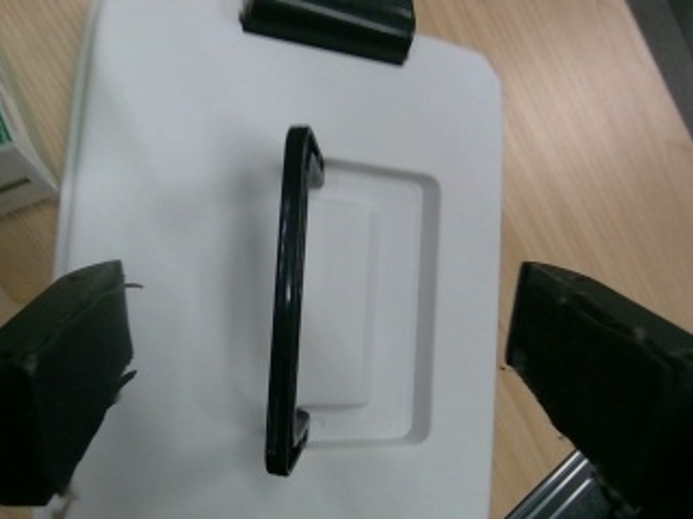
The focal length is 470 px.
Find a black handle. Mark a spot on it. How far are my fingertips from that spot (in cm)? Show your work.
Where the fingertips would meet: pixel (317, 286), depth ≈ 11.2 cm
Black handle: pixel (289, 301), depth ≈ 13.3 cm
Ahead = object depth − fingertip depth = 13.3 − 11.2 = 2.1 cm
Right of the fingertips ≈ -0.6 cm
Down from the fingertips ≈ 0.5 cm
Straight-line distance = √(ahead² + right² + down²) = √(2.1² + (-0.6)² + 0.5²) = 2.2 cm
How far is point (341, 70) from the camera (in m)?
0.186
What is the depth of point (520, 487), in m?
0.234
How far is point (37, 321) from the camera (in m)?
0.070
